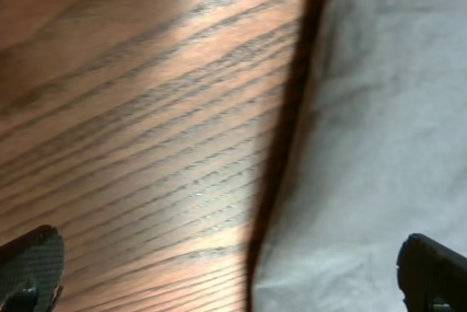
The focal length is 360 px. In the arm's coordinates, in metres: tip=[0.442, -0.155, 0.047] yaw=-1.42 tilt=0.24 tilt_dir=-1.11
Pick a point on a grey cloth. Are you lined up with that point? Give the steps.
Grey cloth: at (440, 146)
Going straight down, the gripper lands at: (201, 154)
Offset right in the picture ≈ 0.116 m
Offset up in the picture ≈ -0.009 m, ignoring height (the point only appears above the landing spot because of the viewpoint)
Picture right, in the arm's axes = (cos(yaw), sin(yaw)) = (cos(-1.42), sin(-1.42)) = (0.150, -0.989)
Picture up, in the arm's axes = (-sin(yaw), cos(yaw)) = (0.989, 0.150)
Move = offset right × picture right + offset up × picture up = 0.116 × (0.150, -0.989) + (-0.009) × (0.989, 0.150) = (0.008, -0.116) m
New position = tip + move = (0.442, -0.155) + (0.008, -0.116) = (0.450, -0.271) m
Length of the move = √(0.008² + (-0.116)²) = 0.116 m
Lined up (within 0.02 m)? 0.116 ≥ 0.02, so no
